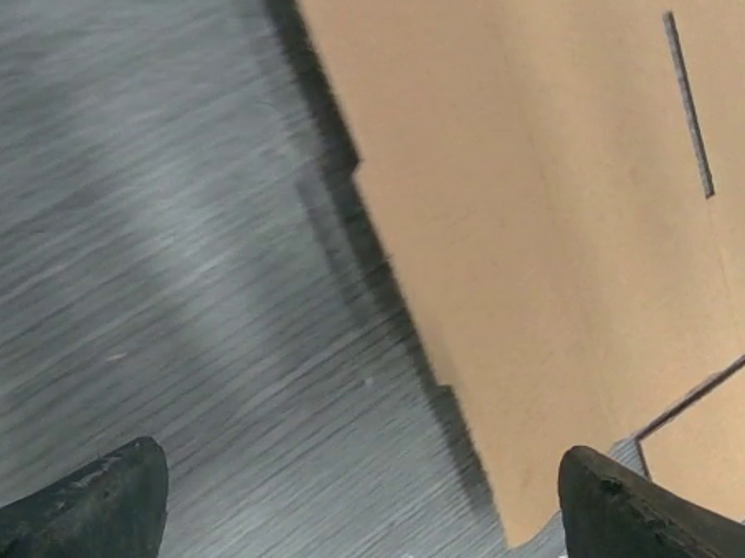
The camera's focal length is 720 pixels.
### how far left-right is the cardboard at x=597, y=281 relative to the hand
7.3 centimetres right.

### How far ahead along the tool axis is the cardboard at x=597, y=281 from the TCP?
8.1 centimetres.

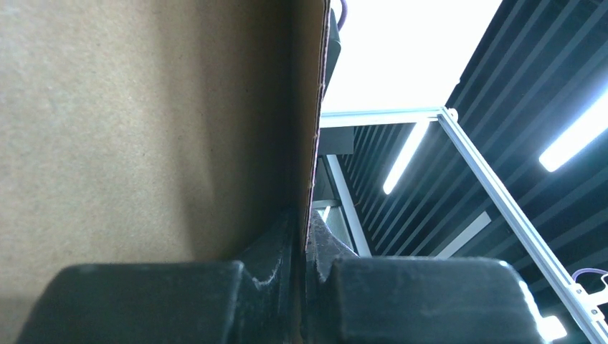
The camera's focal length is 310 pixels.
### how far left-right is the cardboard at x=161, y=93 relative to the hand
5.4 centimetres left.

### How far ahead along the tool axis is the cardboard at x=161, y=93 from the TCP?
2.0 centimetres.

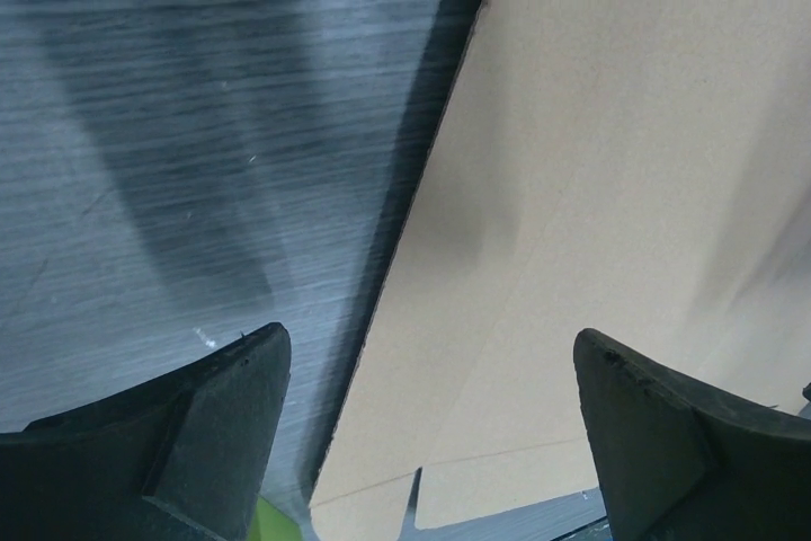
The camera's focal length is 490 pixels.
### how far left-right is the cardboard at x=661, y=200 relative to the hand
9.3 centimetres right.

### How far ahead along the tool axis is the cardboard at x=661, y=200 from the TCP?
6.7 centimetres.

